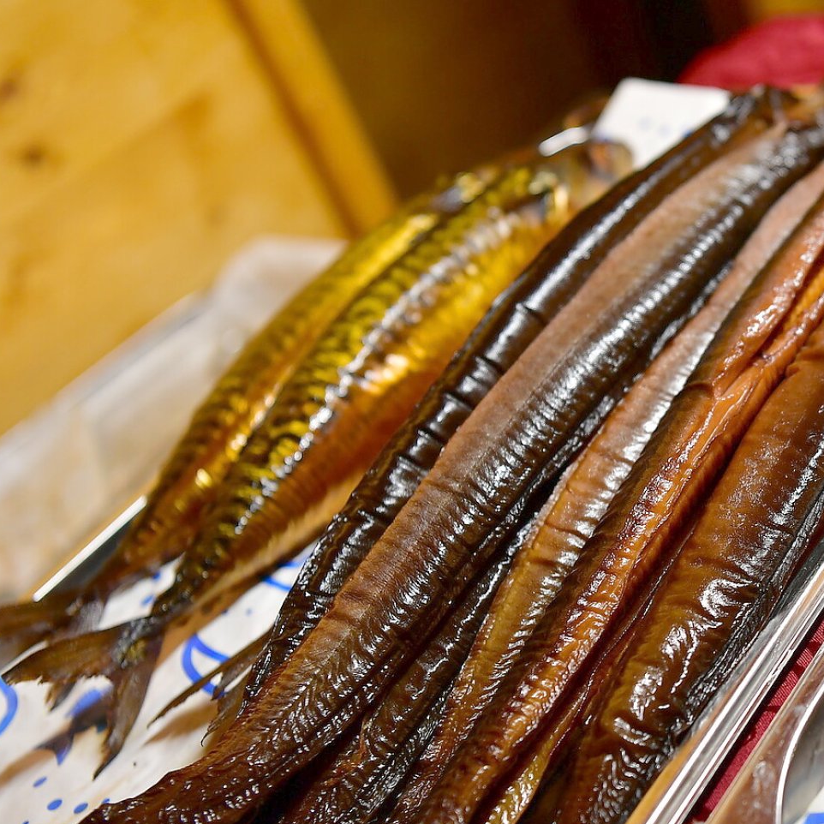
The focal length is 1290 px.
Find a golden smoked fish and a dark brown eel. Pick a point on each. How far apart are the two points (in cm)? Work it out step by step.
Golden smoked fish: pixel (332, 417), depth ≈ 54.9 cm
Dark brown eel: pixel (464, 503), depth ≈ 44.2 cm
Difference in the image plane ≈ 7.5 cm
Depth difference = 54.9 - 44.2 = 10.7 cm
Distance = √(difference in the image plane² + depth difference²) = √(7.5² + 10.7²) = 13.1 cm
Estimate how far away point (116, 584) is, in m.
0.548
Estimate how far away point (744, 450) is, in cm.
42.8
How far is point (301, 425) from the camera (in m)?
0.544
